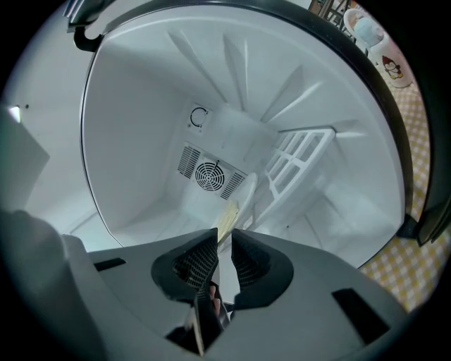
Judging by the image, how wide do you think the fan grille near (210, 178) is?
3.2 inches
